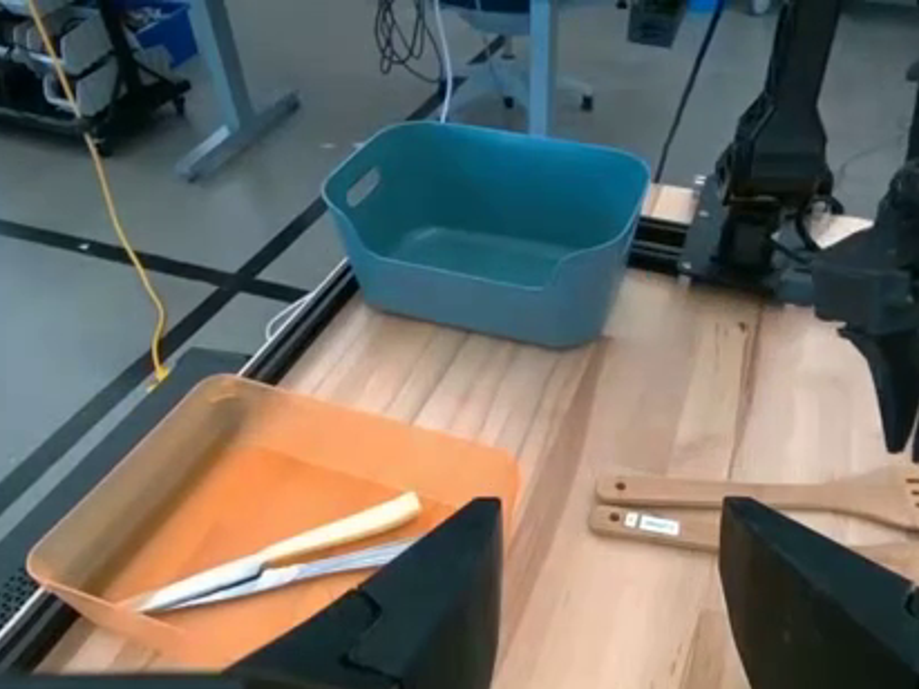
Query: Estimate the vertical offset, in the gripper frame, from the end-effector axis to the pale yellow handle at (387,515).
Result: 7.5 in down
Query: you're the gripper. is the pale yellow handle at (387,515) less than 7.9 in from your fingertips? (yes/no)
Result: No
